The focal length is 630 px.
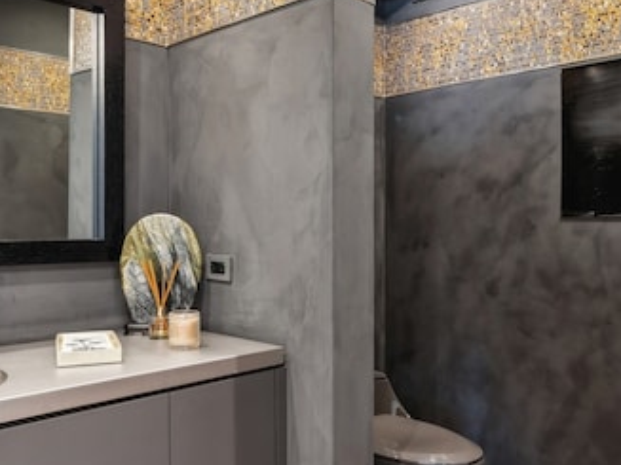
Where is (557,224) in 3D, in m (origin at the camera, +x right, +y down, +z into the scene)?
(0.98, -0.03, 2.49)

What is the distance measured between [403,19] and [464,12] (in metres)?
0.35

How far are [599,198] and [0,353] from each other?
6.82 ft

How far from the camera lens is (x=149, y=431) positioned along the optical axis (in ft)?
4.85

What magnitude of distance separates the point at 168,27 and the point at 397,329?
5.74 ft

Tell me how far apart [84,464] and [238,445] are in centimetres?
43

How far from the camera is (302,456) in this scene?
176 cm

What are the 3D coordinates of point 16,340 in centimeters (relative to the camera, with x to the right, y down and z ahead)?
(-85, 31, 182)

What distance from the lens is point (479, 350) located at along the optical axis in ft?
9.01

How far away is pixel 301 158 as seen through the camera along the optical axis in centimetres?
177

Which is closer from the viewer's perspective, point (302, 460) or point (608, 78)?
point (302, 460)

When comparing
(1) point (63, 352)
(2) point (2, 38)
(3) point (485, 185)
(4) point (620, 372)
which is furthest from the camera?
(3) point (485, 185)

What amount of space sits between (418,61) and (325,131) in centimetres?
146

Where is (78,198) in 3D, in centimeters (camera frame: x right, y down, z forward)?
(-72, -10, 197)

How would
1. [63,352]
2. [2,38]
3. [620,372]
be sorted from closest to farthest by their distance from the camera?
[63,352], [2,38], [620,372]

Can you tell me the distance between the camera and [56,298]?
1.91 m

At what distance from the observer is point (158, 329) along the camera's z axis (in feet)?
6.24

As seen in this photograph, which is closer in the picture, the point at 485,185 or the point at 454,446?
the point at 454,446

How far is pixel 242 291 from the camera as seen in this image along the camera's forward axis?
1.94 metres

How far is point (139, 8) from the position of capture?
6.94ft

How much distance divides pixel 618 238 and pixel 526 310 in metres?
0.47

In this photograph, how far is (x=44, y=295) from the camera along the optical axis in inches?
74.3
